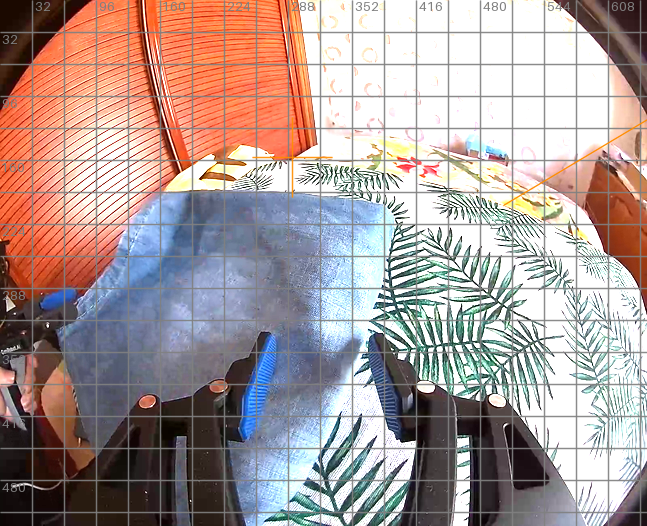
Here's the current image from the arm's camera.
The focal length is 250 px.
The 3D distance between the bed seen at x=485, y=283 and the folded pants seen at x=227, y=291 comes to 21 centimeters.
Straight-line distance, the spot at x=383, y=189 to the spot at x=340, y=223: 18 centimeters.
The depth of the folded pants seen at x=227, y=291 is 17 centimeters.
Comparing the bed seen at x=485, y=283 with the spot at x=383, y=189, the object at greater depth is the spot at x=383, y=189.
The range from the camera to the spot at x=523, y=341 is 15 centimeters.
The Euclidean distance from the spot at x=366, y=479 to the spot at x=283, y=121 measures 124 centimeters.
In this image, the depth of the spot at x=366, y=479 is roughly 10 centimeters.
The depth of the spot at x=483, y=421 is 6 centimeters.
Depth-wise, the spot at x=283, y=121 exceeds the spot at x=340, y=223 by 83 centimeters.
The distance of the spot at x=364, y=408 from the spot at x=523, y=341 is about 13 centimeters.
